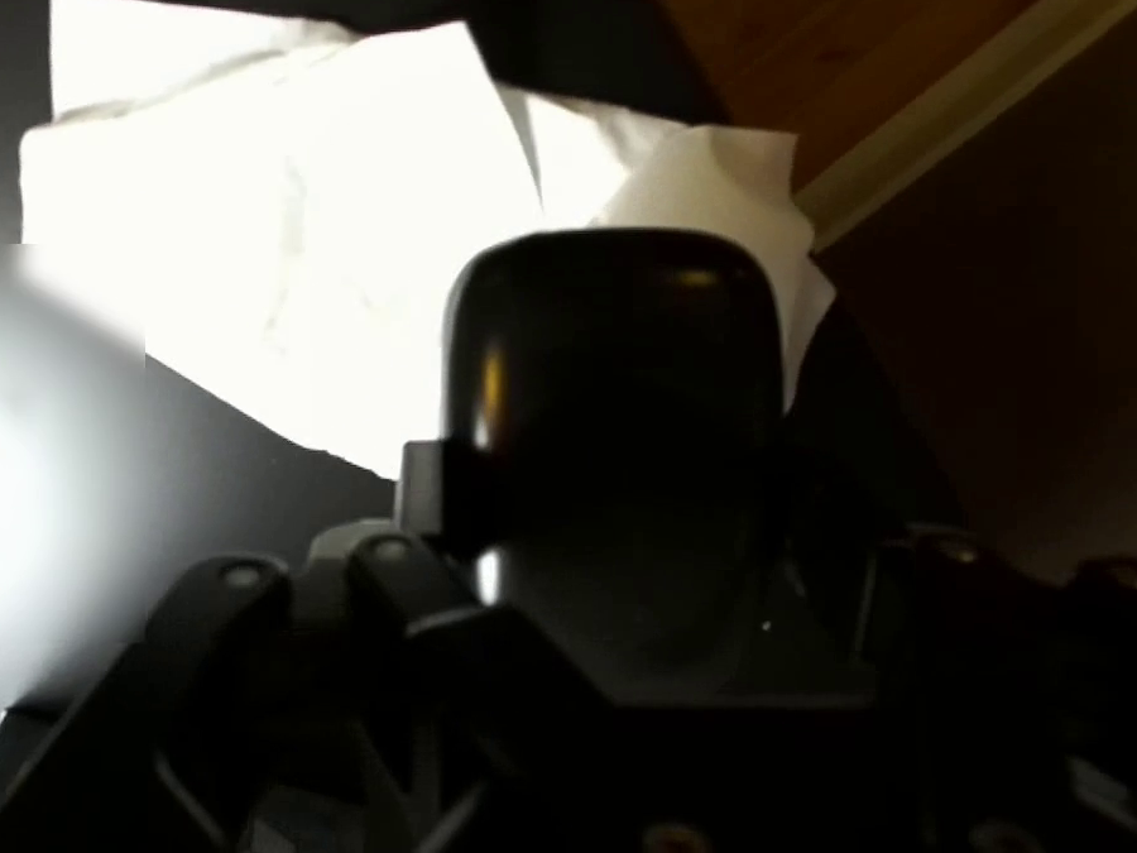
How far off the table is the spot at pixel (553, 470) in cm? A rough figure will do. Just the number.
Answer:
10
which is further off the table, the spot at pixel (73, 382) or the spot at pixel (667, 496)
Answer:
spot at pixel (667, 496)
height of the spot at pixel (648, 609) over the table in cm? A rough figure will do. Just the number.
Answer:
10
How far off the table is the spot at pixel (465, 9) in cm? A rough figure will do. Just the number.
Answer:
0
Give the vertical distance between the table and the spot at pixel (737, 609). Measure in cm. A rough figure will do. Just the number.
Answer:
10
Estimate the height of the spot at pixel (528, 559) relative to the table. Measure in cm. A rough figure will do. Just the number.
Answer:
10
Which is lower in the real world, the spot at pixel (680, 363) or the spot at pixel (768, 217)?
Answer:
spot at pixel (768, 217)
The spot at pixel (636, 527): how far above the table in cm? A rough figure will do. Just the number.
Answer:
10
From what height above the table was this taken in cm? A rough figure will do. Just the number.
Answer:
24
